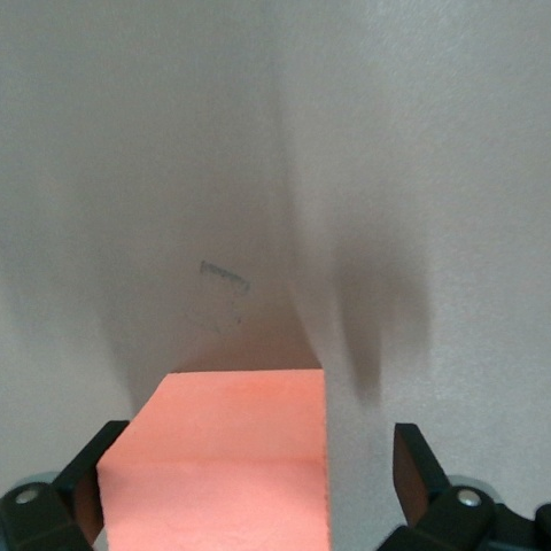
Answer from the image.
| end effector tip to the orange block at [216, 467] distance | 53 mm. |
